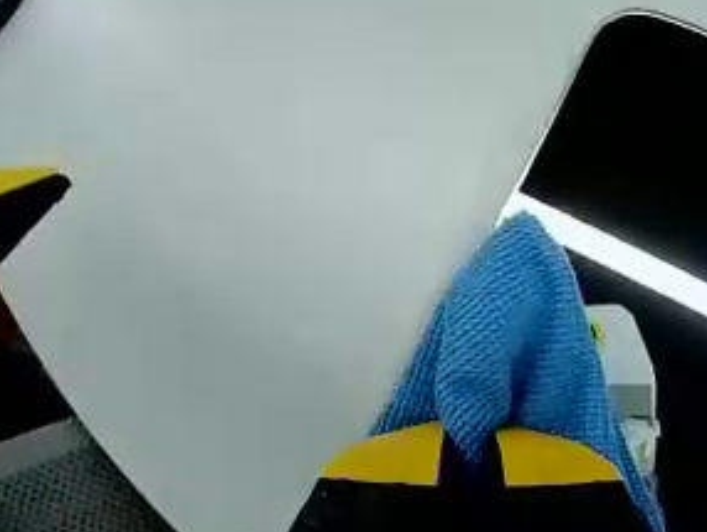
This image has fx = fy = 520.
### depth of the spot at pixel 317,97
(A) 0.296 m
(B) 0.180 m
B

### Looking at this photo, what's the depth of the spot at pixel 453,449?
(A) 0.051 m
(B) 0.191 m
(C) 0.099 m
C

### How far does the spot at pixel 354,179 lie from the point of view of this shot?
(A) 0.168 m
(B) 0.299 m
A

### Where along the depth axis is the spot at pixel 28,23, counting from the camera?
(A) 0.109 m
(B) 0.489 m
(C) 0.180 m
(D) 0.297 m
D

